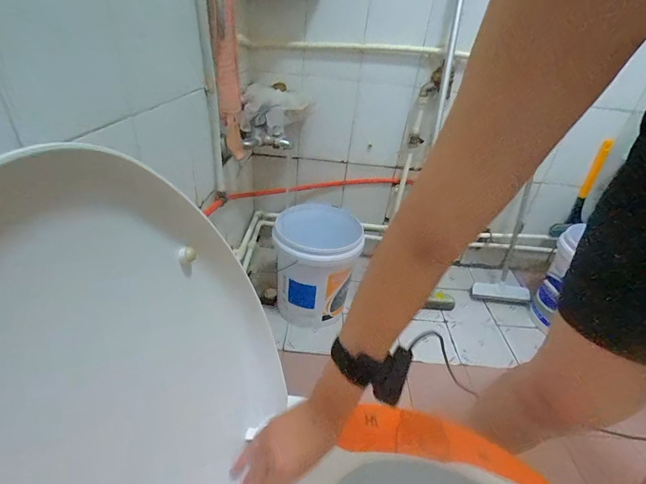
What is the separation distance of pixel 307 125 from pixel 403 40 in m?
0.394

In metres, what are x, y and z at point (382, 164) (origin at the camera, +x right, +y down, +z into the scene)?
(0.232, -0.299, 1.280)

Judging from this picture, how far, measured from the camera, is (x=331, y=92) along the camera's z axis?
106.8 centimetres

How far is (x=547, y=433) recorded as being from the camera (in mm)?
555

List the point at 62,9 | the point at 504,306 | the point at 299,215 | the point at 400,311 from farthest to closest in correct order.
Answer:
the point at 504,306
the point at 299,215
the point at 62,9
the point at 400,311

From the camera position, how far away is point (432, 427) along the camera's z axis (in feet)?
1.595

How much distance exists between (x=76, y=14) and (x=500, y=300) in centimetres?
145.6

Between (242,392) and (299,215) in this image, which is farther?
(299,215)

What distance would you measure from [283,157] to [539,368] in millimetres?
985

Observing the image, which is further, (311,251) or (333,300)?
(333,300)

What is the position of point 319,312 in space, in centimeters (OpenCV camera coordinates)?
(-1.0, 23.5, 109.6)

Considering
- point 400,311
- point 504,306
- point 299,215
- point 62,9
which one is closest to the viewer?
point 400,311

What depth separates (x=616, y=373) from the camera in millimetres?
528

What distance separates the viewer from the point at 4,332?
392 millimetres

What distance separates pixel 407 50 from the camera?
105.2cm

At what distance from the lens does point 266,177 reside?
4.050 feet

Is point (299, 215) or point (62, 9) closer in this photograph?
point (62, 9)

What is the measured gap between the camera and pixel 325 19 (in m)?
1.089

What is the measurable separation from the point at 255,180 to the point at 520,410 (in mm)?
1023

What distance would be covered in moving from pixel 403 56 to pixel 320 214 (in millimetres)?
574

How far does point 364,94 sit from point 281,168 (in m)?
0.390

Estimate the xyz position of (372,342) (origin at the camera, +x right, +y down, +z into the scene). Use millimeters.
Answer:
(55, 111, 366)

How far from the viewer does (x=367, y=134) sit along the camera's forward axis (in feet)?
3.942
